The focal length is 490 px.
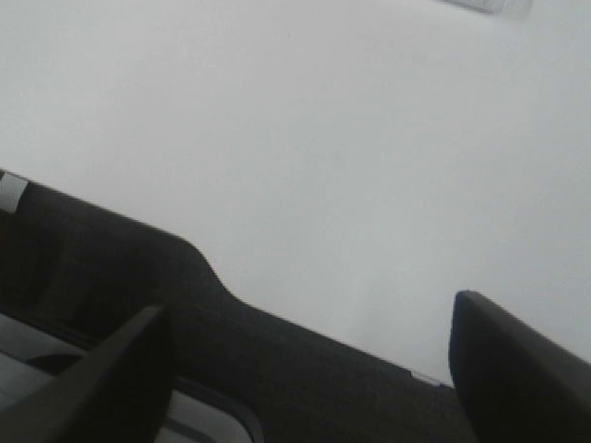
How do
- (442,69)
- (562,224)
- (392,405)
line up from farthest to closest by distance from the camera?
(392,405) → (442,69) → (562,224)

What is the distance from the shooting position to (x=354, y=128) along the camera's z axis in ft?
1.09

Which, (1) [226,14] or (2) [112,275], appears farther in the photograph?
(2) [112,275]

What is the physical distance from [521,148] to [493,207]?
0.05 metres

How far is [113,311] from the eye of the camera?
1.05 m

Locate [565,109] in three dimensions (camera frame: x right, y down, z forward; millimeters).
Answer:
(182, -76, 329)

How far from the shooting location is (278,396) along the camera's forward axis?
984 mm

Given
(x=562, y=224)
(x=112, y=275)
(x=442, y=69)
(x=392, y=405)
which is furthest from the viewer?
(x=112, y=275)

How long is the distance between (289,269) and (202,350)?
72.8 cm

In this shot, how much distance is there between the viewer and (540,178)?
0.32 meters

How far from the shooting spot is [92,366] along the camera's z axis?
3.56 inches

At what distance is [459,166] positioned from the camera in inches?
12.76

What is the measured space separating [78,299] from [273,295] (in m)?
0.89

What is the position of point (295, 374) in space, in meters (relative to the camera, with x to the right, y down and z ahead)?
(-0.001, 0.296, 0.964)

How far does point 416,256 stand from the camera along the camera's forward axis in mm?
313

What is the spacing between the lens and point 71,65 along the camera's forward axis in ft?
1.17

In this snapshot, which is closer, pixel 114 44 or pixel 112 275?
pixel 114 44

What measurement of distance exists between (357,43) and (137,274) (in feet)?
2.54

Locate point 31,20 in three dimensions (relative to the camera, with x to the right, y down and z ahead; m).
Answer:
(-0.196, -0.150, 0.365)

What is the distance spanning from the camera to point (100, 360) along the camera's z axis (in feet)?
0.30

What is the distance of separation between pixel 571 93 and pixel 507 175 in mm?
75

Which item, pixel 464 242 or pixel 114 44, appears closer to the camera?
pixel 464 242

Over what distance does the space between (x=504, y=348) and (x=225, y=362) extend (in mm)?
945
